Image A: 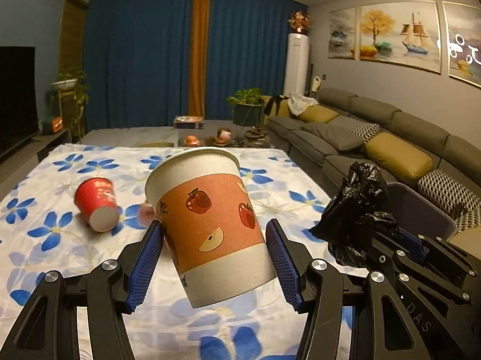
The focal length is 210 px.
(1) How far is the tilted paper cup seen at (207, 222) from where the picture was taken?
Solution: 100 millimeters or so.
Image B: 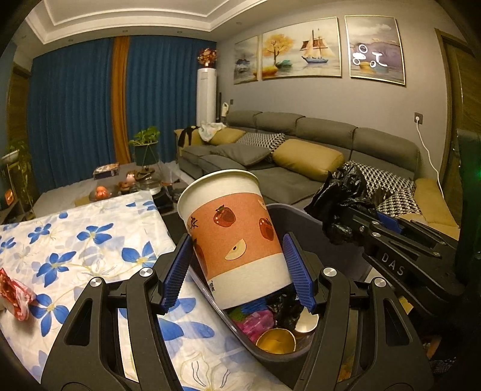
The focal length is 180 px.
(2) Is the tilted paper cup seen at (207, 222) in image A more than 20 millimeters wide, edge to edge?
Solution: yes
